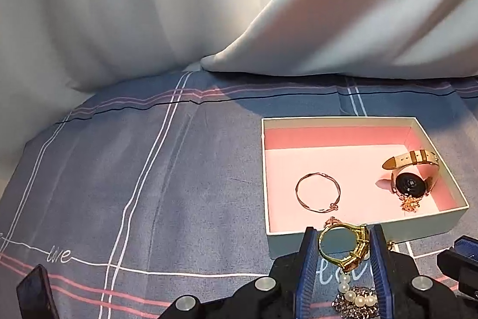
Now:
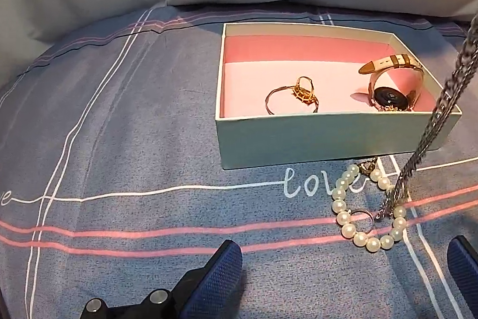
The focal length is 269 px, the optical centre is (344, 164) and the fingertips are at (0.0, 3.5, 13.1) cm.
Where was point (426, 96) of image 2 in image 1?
[441, 183]
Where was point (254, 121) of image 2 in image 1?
[297, 234]
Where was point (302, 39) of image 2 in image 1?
[332, 129]
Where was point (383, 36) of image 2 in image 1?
[405, 121]
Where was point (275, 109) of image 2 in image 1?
[306, 199]
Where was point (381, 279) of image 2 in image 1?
out of view
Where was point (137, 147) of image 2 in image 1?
[196, 234]
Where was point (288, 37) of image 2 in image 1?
[319, 128]
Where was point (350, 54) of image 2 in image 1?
[375, 139]
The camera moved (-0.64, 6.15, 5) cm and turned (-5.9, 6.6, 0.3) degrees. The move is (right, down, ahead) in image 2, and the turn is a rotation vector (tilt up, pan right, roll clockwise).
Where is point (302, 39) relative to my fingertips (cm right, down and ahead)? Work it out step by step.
In image 1: (332, 129)
Lens distortion: too large to triangulate
Depth by eye ≈ 27.1 cm
Right of the camera ≈ -4.7 cm
Down from the camera ≈ -13.9 cm
Offset = (right, down, depth) - fingertips = (-4.7, -13.9, 27.1) - (0.0, 3.5, 13.1) = (-4.7, -17.4, 14.0) cm
Between the fingers? no
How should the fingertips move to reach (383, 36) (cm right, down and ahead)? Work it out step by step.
In image 1: (405, 121)
Lens distortion: too large to triangulate
Depth by eye ≈ 29.9 cm
Right of the camera ≈ 4.7 cm
Down from the camera ≈ -15.6 cm
Offset = (right, down, depth) - fingertips = (4.7, -15.6, 29.9) - (0.0, 3.5, 13.1) = (4.7, -19.1, 16.8) cm
Between the fingers? no
